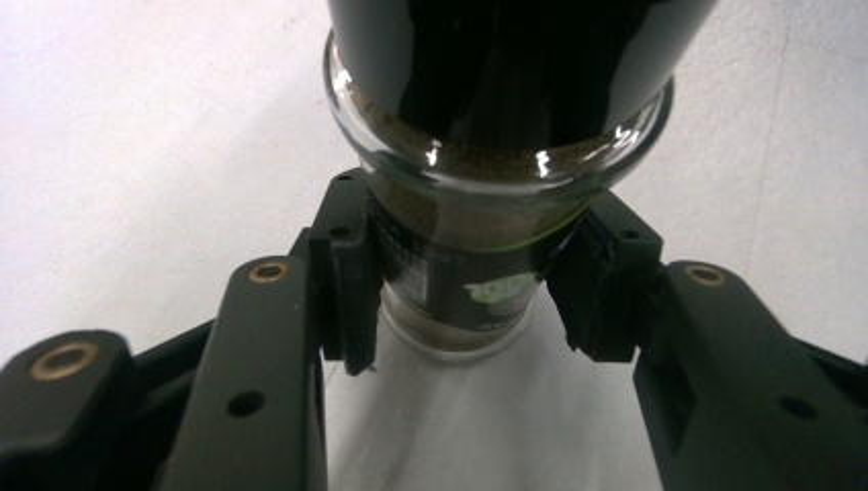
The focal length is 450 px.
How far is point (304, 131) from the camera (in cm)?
14.9
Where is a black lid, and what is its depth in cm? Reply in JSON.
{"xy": [518, 74], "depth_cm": 3.7}
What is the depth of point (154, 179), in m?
0.140
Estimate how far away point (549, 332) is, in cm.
11.9
